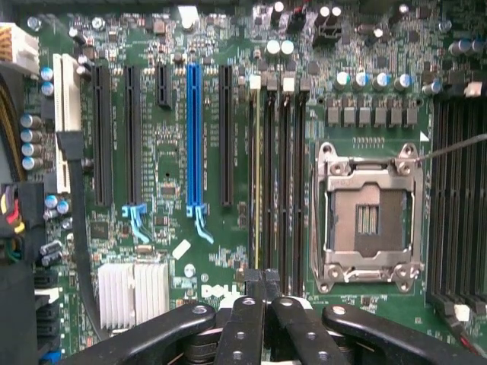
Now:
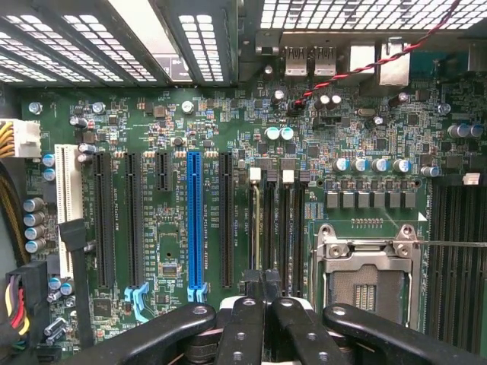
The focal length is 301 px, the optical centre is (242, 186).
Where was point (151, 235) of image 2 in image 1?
[149, 154]
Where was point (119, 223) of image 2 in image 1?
[117, 142]
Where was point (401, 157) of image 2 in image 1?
[402, 74]
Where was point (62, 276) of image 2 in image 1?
[59, 191]
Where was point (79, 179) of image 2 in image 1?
[78, 95]
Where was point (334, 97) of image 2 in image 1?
[334, 9]
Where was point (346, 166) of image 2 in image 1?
[347, 80]
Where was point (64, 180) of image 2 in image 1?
[62, 92]
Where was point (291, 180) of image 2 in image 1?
[292, 90]
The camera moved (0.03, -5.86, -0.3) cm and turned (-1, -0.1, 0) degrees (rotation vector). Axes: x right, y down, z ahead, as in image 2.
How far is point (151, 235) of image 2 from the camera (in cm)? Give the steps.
Same point in image 1: (149, 154)
Lens distortion: small
Corrected for the turn = (149, 154) rotated by (1, 0.1, 0) degrees = (149, 149)
Shift in y = 149 - 235 = -86 px
Pixels from centre = 149 - 186 = -37 px
Depth = (focal length × move down - pixels from centre × move ahead) / shift = (301 × (-5.86) - (-37) × (-0.3)) / (-86) = (-1763.86 - 11.1) / (-86) = -1774.96 / (-86) = 20.6 cm
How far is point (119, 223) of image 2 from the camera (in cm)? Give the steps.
Same point in image 1: (117, 142)
Lens distortion: small
Corrected for the turn = (117, 142) rotated by (1, 0.1, 0) degrees = (117, 137)
Shift in y = 137 - 223 = -86 px
Pixels from centre = 137 - 186 = -49 px
Depth = (focal length × move down - pixels from centre × move ahead) / shift = (301 × (-5.86) - (-49) × (-0.3)) / (-86) = (-1763.86 - 14.7) / (-86) = -1778.56 / (-86) = 20.7 cm
